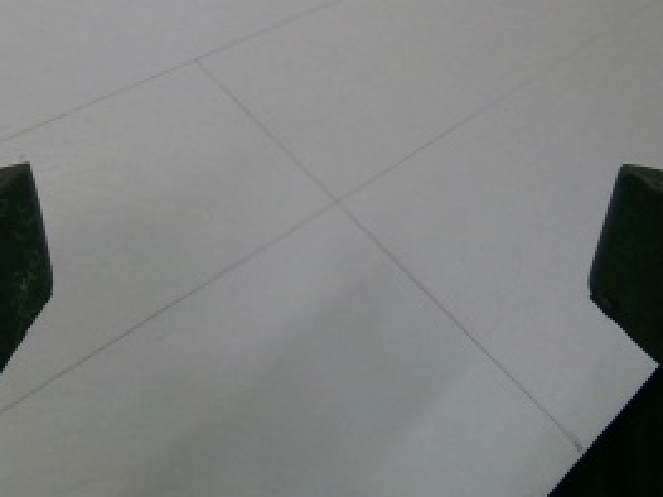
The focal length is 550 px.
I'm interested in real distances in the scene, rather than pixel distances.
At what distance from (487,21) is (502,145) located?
0.270 ft

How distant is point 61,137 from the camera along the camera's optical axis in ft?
0.643

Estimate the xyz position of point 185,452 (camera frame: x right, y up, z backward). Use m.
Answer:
(-0.040, -0.055, -0.147)

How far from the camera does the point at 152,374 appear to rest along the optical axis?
15.7cm

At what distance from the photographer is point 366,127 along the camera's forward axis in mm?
222

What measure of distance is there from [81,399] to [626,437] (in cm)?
16.0

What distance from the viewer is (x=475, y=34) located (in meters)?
0.264

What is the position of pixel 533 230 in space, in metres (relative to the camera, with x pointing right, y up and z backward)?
(0.073, 0.007, -0.207)

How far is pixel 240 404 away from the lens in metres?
0.156

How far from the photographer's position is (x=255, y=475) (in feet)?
0.483

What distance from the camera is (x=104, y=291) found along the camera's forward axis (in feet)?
0.550

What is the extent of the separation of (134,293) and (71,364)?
2.8 centimetres

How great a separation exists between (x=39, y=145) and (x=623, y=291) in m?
0.191

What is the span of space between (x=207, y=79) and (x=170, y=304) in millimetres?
103

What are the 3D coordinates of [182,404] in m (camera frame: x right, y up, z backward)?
(-0.042, -0.044, -0.154)

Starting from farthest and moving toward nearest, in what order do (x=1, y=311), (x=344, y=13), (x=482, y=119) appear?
1. (x=344, y=13)
2. (x=482, y=119)
3. (x=1, y=311)

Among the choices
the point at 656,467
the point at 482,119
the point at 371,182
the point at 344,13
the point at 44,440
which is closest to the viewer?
the point at 44,440

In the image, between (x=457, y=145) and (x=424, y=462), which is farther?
(x=457, y=145)

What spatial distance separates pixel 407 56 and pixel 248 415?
173mm

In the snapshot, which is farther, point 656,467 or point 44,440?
point 656,467

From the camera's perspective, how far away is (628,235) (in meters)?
0.083

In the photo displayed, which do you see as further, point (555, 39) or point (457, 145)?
point (555, 39)

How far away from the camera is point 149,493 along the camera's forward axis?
14.1 cm
